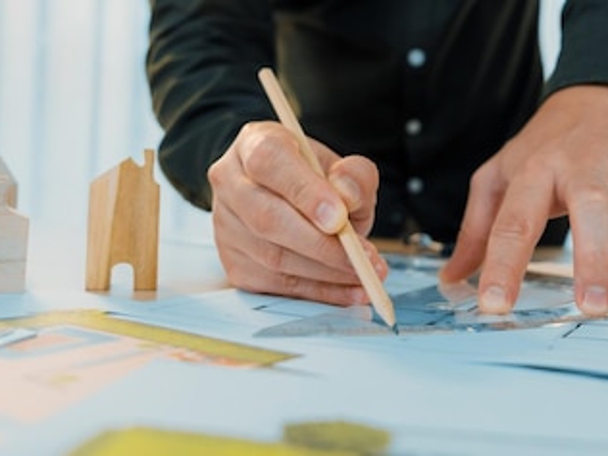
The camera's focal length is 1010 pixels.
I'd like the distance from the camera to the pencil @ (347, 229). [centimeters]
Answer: 57.4 centimeters
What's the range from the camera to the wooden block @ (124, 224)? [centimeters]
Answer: 64.9 centimeters
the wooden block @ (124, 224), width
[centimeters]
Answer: 4.4 centimeters
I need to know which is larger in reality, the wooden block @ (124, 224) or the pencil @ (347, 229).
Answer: the pencil
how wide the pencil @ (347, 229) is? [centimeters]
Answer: 0.8 centimeters
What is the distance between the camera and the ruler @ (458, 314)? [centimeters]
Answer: 56.9 centimeters
